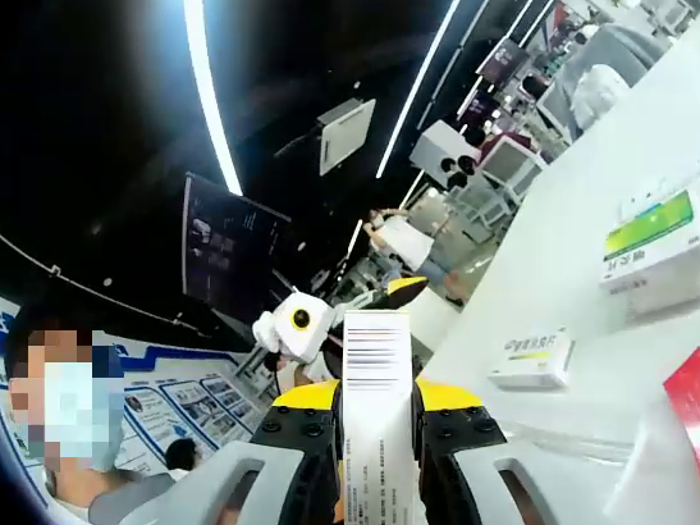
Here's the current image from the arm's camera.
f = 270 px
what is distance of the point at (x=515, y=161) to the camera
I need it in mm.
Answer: It's roughly 1918 mm from the lens.
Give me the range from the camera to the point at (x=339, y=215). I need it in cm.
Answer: I'd say 553.2 cm.
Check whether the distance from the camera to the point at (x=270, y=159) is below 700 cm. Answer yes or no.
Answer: yes
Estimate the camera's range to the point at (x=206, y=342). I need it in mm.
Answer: The depth is 4265 mm.
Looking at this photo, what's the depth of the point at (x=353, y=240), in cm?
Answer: Roughly 576.5 cm from the viewpoint.
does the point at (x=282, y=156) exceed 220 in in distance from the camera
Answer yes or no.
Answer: no
